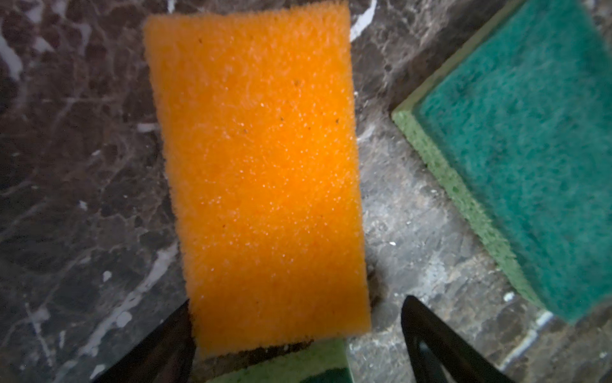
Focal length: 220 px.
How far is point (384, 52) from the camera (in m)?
0.096
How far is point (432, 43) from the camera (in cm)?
9.7
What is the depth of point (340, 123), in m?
0.079
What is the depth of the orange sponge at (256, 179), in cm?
8.0
